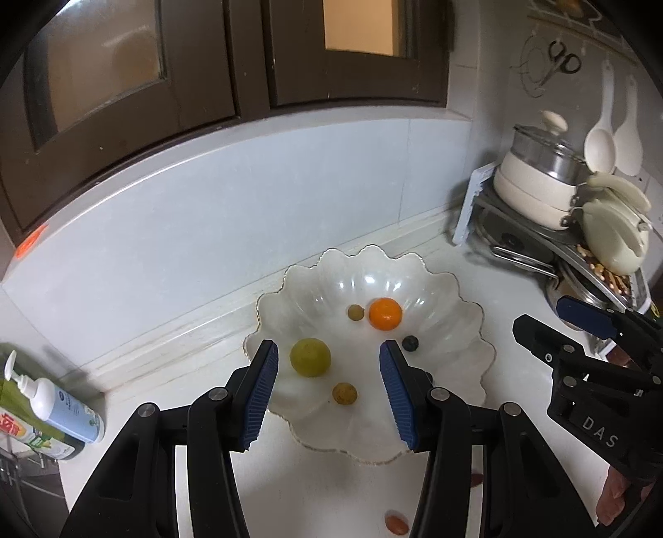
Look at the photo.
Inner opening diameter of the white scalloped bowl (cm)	26.0
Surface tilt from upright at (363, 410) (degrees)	84
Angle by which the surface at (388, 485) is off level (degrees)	0
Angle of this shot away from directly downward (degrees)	46
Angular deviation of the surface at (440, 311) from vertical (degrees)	44
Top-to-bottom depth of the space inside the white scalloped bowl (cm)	5.9
